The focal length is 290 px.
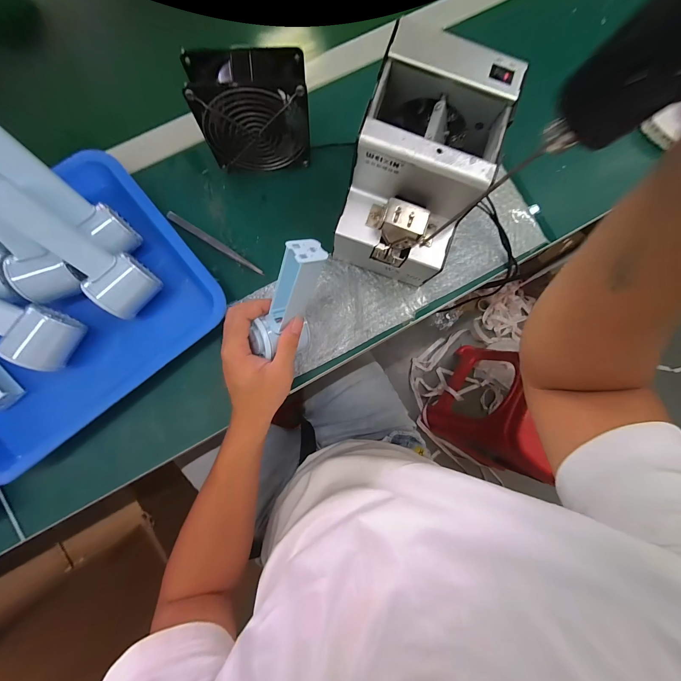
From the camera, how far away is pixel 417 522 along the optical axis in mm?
262

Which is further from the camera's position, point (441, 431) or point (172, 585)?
point (441, 431)

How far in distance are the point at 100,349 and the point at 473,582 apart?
462mm

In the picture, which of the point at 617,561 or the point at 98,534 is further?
the point at 98,534

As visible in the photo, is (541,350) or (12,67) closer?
(541,350)

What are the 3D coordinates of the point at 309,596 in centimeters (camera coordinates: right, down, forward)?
(-2.5, 20.4, 23.1)

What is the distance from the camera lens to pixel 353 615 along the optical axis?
207 mm

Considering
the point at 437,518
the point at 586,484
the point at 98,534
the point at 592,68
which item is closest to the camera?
the point at 592,68

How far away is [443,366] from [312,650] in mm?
1057

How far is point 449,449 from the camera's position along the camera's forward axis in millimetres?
1078

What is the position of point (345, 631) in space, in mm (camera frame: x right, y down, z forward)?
(4, 198, 198)

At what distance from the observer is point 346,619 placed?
20.5 centimetres

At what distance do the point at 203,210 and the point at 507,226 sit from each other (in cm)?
40.8

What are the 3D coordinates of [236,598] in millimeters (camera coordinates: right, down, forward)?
(-115, 285, 321)

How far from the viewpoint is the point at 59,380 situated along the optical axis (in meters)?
0.365

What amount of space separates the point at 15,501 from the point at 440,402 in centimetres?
103.7

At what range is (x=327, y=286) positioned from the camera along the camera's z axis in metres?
0.377

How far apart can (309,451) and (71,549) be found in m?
0.641

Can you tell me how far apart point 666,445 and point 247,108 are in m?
0.457

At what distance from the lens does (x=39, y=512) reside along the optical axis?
0.347 meters

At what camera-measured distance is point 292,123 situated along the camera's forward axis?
1.127ft

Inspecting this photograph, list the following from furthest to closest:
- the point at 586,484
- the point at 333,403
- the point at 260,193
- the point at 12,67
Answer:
the point at 12,67
the point at 333,403
the point at 260,193
the point at 586,484

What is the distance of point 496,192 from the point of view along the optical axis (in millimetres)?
411
